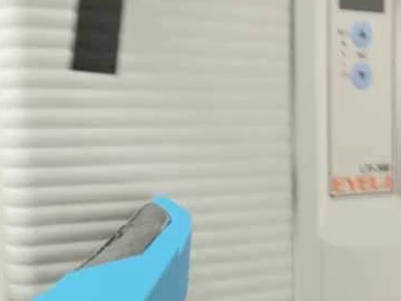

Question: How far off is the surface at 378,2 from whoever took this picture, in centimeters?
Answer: 21.5

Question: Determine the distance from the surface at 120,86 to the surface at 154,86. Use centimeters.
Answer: 1.2

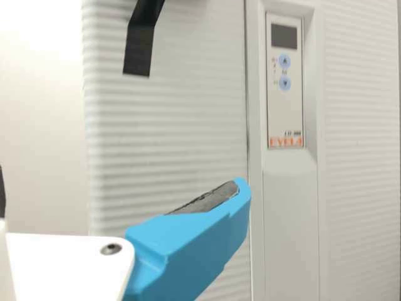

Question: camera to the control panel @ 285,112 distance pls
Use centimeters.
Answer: 24.0

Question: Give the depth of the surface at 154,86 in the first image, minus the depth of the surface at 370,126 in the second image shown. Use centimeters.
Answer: -8.2

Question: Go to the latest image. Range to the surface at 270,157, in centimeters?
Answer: 23.6

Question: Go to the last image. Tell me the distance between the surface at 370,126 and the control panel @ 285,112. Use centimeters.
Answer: 8.7

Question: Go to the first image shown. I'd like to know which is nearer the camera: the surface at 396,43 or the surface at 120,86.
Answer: surface at 120,86

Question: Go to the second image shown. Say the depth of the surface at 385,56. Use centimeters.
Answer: 26.2

